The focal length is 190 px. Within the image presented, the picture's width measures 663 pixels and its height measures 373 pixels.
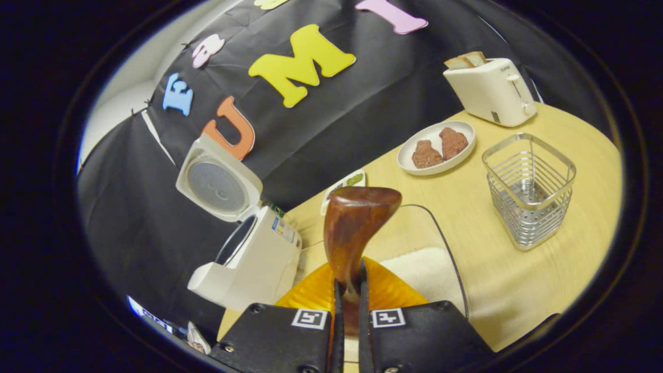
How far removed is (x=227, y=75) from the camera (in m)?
0.589

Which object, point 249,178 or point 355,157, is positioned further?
point 355,157

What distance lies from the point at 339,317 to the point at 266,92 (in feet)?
2.646

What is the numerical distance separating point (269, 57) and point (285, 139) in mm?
419

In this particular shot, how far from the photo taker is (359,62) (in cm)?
52.1

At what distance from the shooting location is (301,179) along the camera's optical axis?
31.40 inches

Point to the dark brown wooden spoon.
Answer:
(353, 230)

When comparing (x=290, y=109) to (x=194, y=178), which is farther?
(x=290, y=109)

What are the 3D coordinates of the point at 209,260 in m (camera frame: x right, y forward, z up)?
(-0.773, 0.874, -0.514)

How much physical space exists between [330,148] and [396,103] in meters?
0.324

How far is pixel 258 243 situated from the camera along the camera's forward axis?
321 mm

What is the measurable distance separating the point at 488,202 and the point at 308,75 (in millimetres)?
710

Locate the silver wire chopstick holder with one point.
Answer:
(528, 190)

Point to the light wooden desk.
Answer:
(527, 281)

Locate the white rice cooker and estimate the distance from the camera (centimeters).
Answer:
(253, 258), 28.9 centimeters

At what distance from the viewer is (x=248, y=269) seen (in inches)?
10.51

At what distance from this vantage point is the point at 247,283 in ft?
0.810

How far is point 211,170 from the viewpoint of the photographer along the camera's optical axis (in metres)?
0.387

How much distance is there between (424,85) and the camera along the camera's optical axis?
52.5 cm

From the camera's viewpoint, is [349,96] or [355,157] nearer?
[349,96]

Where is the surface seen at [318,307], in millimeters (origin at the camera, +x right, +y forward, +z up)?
(-8, 76, -70)
